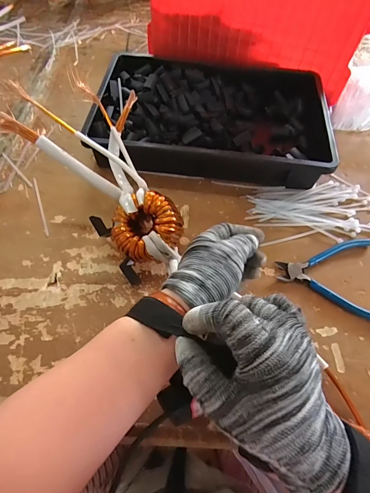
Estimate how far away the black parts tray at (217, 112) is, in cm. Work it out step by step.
Edges: (106, 110), (334, 134)
Real size ~ 38.6 cm
Size in the image = sqrt((334 - 106)**2 + (134 - 110)**2) = 229 px
Focal length ~ 320 px
Distance = focal length * real size / size in the image = 320 * 38.6 / 229 = 53.9 cm
